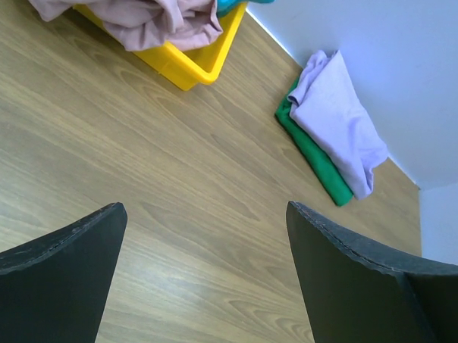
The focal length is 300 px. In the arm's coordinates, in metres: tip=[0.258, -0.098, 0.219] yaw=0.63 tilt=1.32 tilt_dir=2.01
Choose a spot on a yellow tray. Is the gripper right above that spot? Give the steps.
Yellow tray: at (189, 68)
Going straight down, the gripper lands at: (91, 251)
Offset right in the image ≈ 0.069 m
Offset up in the image ≈ 0.223 m
Image right, in the arm's axes = (cos(yaw), sin(yaw)) = (cos(0.63), sin(0.63)) = (0.808, 0.589)
Image up, in the arm's axes = (-sin(yaw), cos(yaw)) = (-0.589, 0.808)
Move = offset right × image right + offset up × image up = 0.069 × (0.808, 0.589) + 0.223 × (-0.589, 0.808) = (-0.076, 0.221) m
New position = tip + move = (0.258, -0.098) + (-0.076, 0.221) = (0.182, 0.123) m
Distance to move = √((-0.076)² + 0.221²) = 0.234 m
Lined up (within 0.02 m)? 0.234 ≥ 0.02, so no
